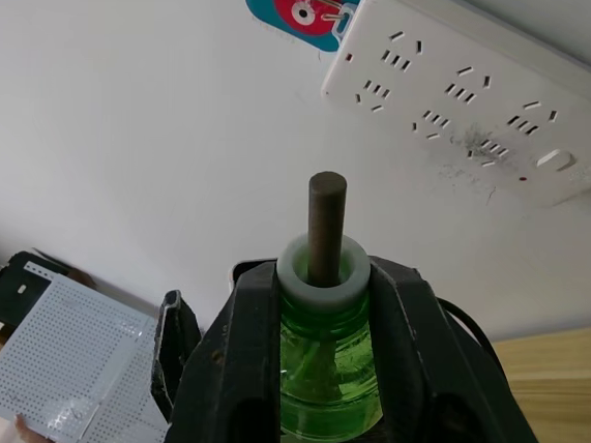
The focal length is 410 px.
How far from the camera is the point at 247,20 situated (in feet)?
0.84

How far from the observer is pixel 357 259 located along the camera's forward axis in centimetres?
9.2

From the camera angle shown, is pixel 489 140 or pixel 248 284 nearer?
pixel 248 284

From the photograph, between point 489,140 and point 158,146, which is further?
point 158,146

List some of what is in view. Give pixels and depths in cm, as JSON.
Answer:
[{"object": "green bottle", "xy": [325, 350], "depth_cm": 9.3}]

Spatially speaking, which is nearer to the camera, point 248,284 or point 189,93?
point 248,284

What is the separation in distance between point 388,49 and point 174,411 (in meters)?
0.20

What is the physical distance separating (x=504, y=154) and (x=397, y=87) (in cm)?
7.8

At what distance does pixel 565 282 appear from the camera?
0.39 meters

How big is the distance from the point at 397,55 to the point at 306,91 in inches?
3.66

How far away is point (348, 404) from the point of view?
3.91 inches

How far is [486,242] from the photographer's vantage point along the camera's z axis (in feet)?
1.22

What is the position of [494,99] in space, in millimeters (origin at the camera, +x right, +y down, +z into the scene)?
(103, -63, 211)

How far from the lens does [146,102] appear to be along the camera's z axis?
36.7cm

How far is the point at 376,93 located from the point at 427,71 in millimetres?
34

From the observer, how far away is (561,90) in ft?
0.64

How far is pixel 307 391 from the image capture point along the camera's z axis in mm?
98

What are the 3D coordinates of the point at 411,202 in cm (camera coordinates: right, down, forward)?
(10.1, -1.6, 35.7)
